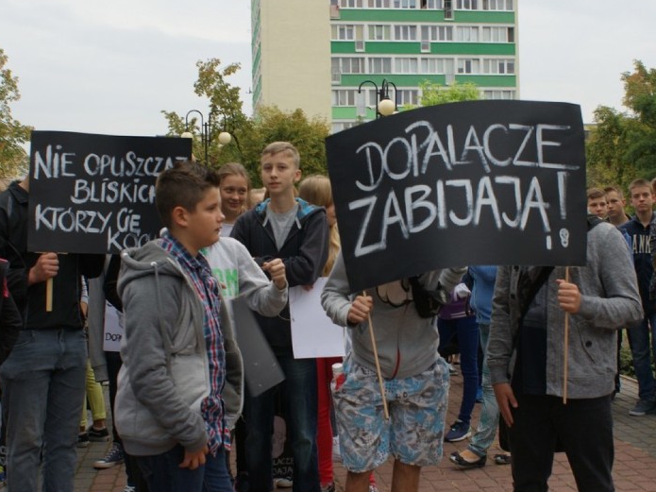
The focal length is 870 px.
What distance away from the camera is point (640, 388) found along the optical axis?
8467mm

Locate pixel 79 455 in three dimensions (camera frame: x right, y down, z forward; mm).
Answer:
(-2073, 1750, 7369)

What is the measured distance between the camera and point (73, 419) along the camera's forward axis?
4.95 meters

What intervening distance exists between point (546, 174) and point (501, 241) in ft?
1.19

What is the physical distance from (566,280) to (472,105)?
887 millimetres

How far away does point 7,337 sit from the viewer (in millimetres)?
4275

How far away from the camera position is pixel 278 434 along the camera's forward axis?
5.63 metres

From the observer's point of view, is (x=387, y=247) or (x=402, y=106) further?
(x=402, y=106)

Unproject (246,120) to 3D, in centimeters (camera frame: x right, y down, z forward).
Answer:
(-334, -517, 3605)

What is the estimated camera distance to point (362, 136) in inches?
158

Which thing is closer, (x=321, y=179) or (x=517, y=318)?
(x=517, y=318)

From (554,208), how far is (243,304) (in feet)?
5.85

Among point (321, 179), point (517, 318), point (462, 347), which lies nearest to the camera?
point (517, 318)

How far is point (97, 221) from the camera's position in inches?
200

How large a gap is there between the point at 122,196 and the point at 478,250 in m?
2.34

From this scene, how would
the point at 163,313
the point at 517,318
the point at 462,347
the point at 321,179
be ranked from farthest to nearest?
the point at 462,347 → the point at 321,179 → the point at 517,318 → the point at 163,313

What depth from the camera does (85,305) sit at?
6673mm

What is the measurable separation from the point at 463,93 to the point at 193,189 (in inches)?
2708

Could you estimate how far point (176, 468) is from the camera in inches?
137

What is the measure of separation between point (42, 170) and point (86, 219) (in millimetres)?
366

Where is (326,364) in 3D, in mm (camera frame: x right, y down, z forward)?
(-13, 810, 6013)

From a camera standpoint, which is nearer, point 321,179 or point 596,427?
point 596,427

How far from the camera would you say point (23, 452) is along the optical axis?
4724mm
